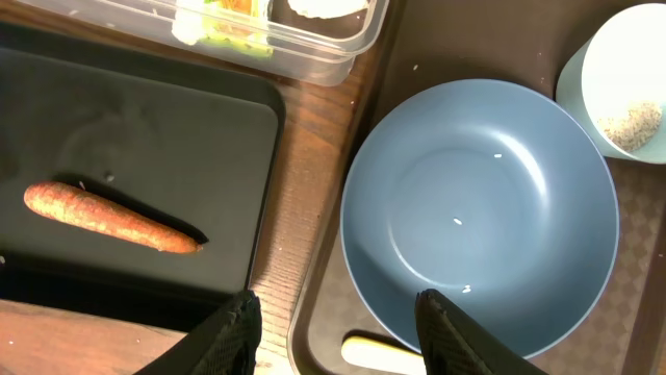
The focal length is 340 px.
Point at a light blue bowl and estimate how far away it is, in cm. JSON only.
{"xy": [482, 218], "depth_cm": 28.3}
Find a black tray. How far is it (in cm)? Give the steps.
Pixel: (149, 120)
Edge pixels: (93, 312), (145, 55)
Size in the image = √((145 - 93)² + (312 - 55)²) = 262 px
True size ≈ 20.3 cm
Distance from the camera = focal length · true size / size in the image = 340 · 20.3 / 262 = 26.3 cm
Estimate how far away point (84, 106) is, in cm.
27.3
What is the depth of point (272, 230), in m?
0.28
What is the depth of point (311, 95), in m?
0.28
